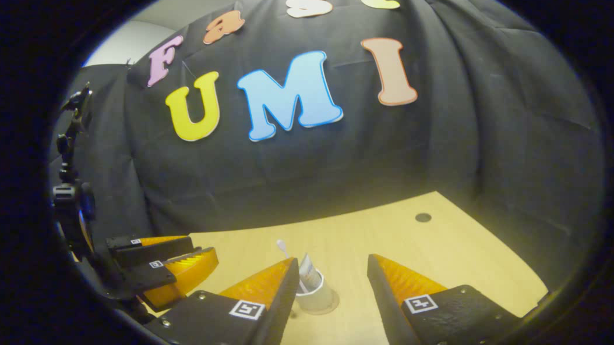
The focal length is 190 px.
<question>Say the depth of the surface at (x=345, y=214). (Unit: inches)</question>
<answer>It's about 25.0 in away.</answer>
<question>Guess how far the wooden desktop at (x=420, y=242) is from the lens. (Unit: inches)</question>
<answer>About 14.9 in from the camera.</answer>
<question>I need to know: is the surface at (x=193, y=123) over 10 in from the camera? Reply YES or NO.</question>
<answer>YES</answer>
